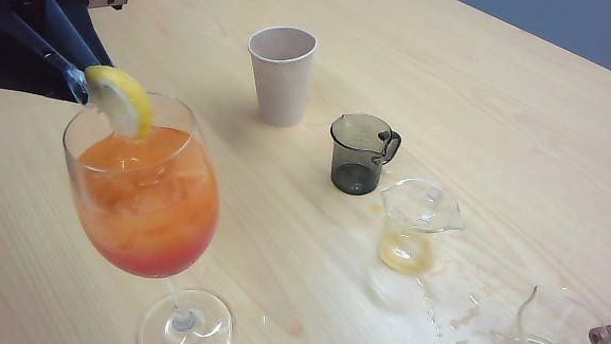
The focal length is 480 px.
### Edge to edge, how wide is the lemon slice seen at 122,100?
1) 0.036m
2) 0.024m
2

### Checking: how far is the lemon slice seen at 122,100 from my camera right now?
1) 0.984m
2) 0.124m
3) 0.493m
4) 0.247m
4

